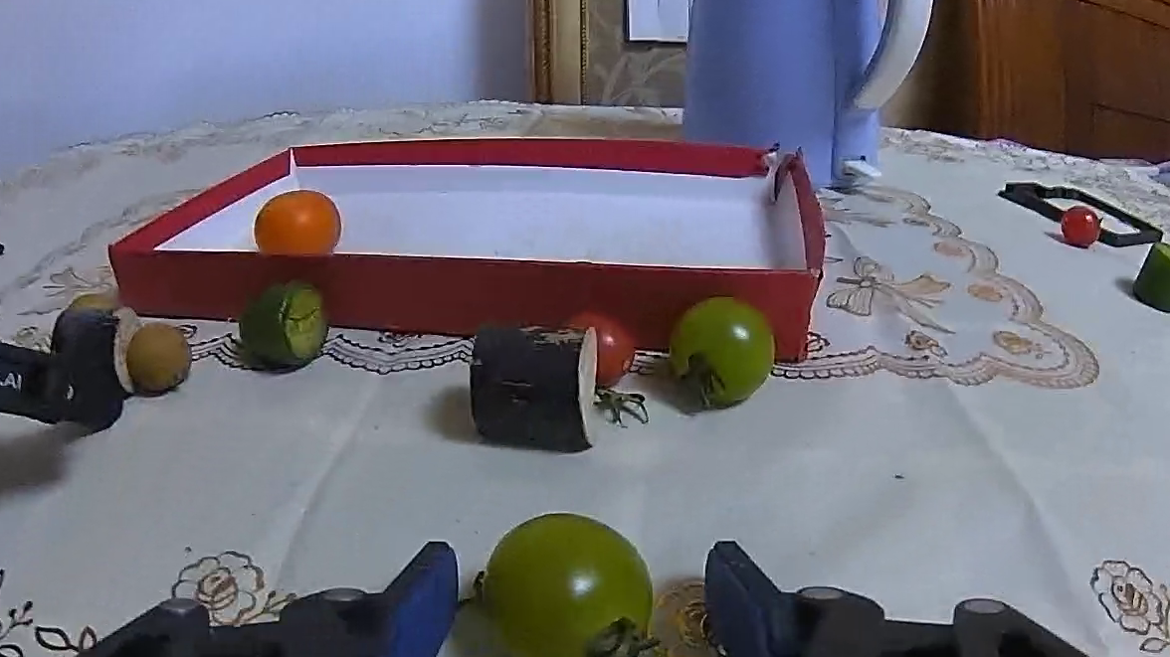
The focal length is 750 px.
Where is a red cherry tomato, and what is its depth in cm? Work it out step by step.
Pixel: (615, 344)
Opposite edges: (591, 312), (622, 377)
Span in pixels = √((622 − 591)² + (377 − 312)²) = 72 px
Real span ≈ 2.4 cm
Distance from the camera = focal length × real span / span in pixels = 750 × 2.4 / 72 = 25.0 cm
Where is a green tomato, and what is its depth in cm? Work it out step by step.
Pixel: (719, 353)
Opposite edges: (680, 383), (764, 317)
Span in pixels = √((764 − 680)² + (383 − 317)²) = 107 px
Real span ≈ 3.5 cm
Distance from the camera = focal length × real span / span in pixels = 750 × 3.5 / 107 = 24.5 cm
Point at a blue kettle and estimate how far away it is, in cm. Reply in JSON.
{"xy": [797, 57], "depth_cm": 43.6}
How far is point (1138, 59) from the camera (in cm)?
93.9
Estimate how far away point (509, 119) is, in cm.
67.4
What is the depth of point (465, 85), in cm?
103.8
